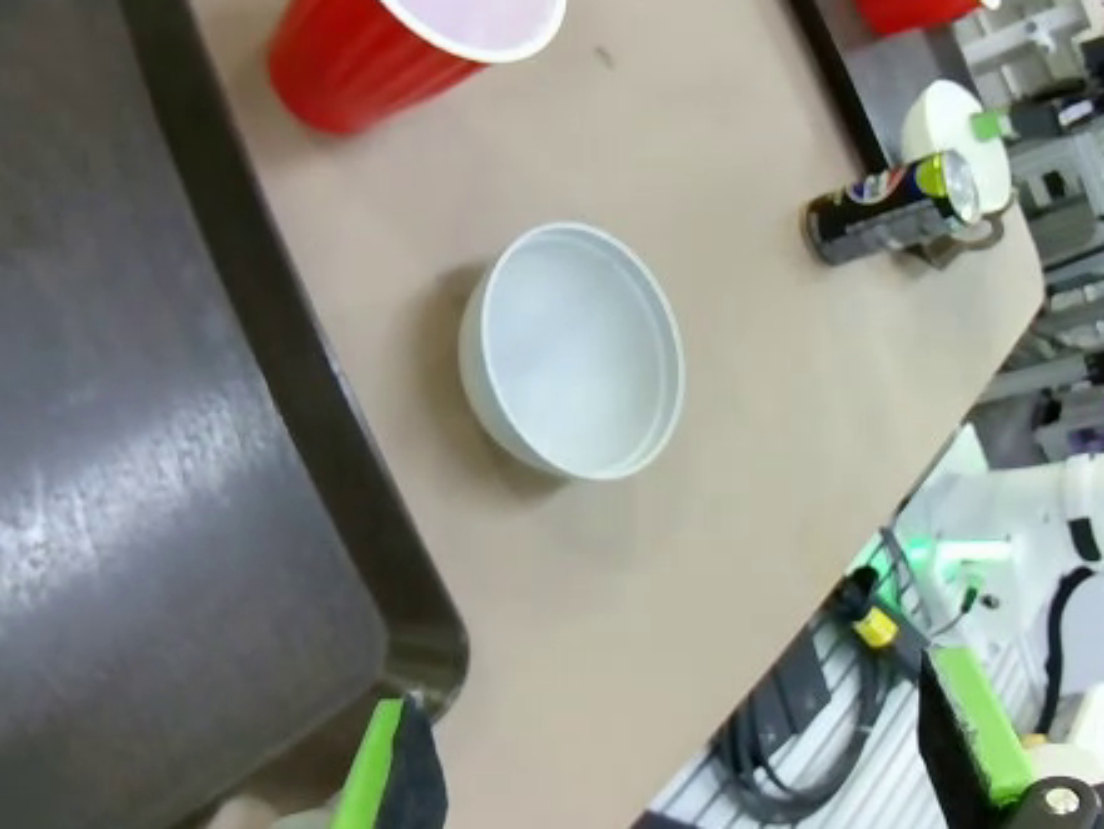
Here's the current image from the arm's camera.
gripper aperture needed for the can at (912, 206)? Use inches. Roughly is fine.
2
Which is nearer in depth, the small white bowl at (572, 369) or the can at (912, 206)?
small white bowl
